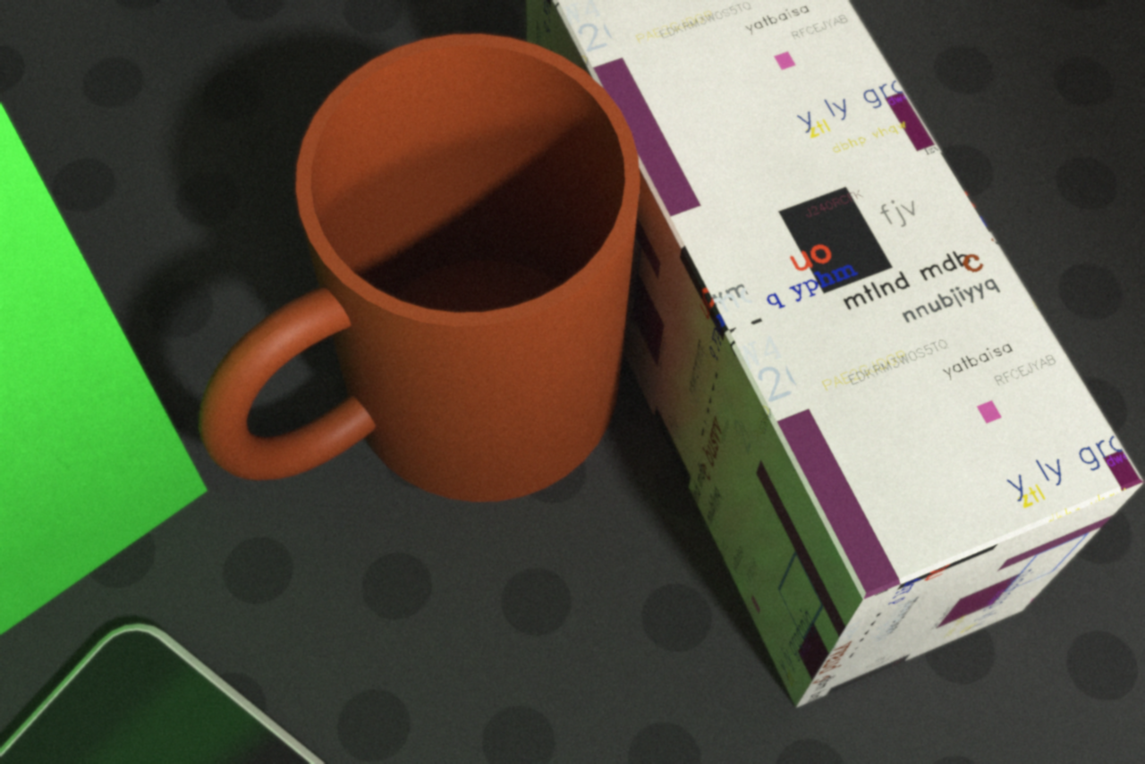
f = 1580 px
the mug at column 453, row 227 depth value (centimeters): 39.8
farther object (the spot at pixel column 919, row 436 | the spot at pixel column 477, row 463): spot at pixel column 477, row 463
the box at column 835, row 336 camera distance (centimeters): 31.5
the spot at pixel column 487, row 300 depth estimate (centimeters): 41.0
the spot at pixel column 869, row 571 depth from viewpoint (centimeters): 29.4
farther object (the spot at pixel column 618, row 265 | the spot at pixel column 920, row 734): spot at pixel column 920, row 734
